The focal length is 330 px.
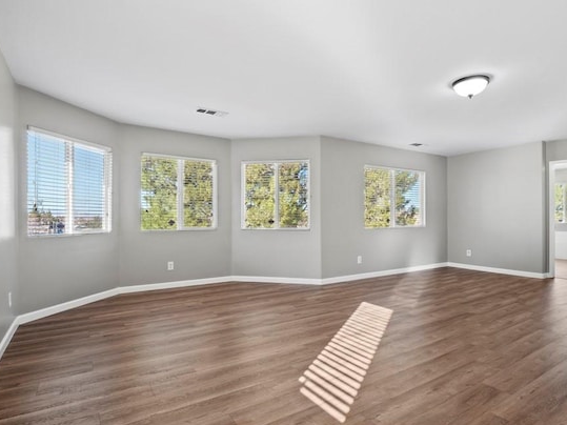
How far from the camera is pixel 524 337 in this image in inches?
121

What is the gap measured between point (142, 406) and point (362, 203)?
201 inches

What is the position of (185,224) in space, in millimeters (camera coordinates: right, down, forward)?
(-1642, 212, 5624)

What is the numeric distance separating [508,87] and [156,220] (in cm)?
504

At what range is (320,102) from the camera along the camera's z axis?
4227 mm

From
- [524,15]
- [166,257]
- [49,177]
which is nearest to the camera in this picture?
[524,15]

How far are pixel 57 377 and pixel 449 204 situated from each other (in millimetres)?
7736

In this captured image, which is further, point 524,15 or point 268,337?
point 268,337

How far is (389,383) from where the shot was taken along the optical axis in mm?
2244

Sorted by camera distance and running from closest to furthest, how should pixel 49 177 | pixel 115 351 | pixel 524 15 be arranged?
1. pixel 524 15
2. pixel 115 351
3. pixel 49 177

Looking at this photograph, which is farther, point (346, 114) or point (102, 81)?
point (346, 114)

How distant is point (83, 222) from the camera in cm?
448

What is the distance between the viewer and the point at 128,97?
13.4 ft

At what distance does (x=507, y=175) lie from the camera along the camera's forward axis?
6610 mm

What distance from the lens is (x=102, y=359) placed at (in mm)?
2699

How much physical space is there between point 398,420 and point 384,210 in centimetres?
524

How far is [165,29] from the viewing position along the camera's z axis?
8.77ft

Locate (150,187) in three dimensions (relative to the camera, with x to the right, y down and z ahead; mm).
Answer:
(-2098, -382, 5339)

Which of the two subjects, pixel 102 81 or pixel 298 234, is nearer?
pixel 102 81

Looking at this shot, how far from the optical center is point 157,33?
2.71m

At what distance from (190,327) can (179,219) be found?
2.46 meters

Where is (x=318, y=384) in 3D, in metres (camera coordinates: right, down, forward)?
(0.24, 1.19, 2.24)

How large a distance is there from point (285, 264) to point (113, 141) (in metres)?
3.34
